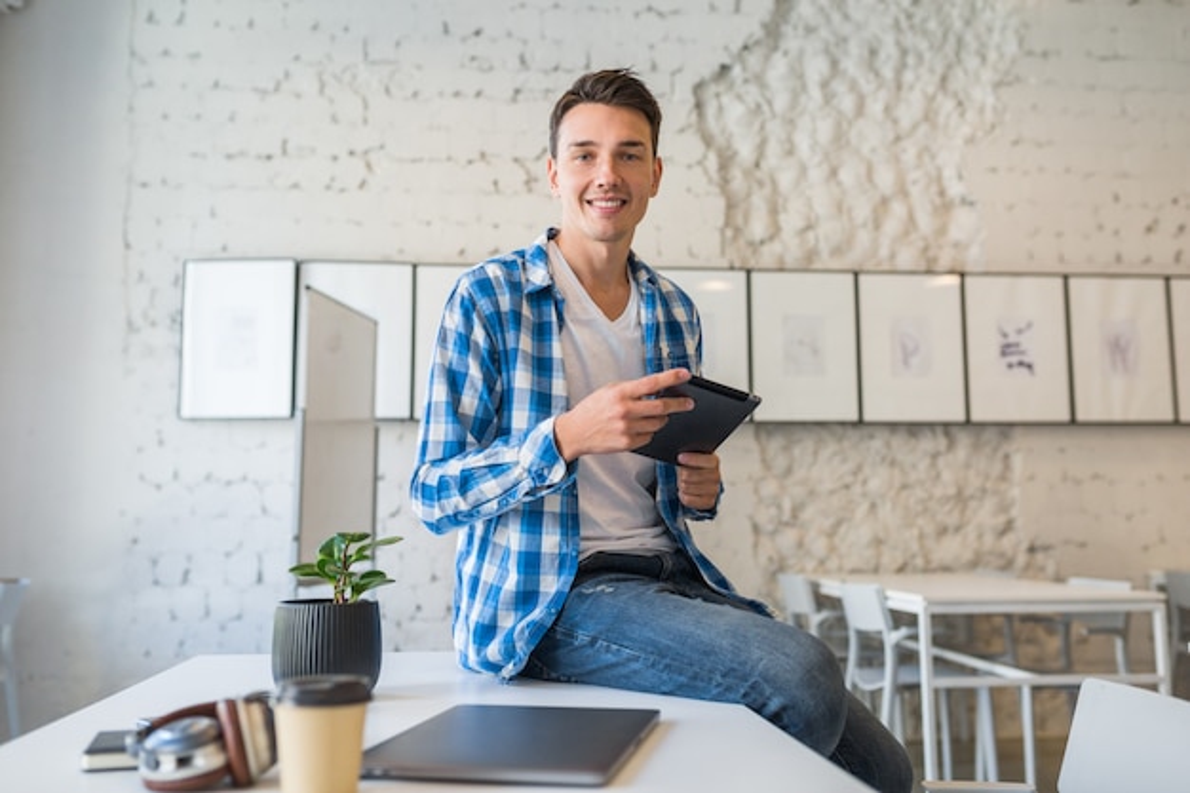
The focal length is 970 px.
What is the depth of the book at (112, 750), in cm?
76.1
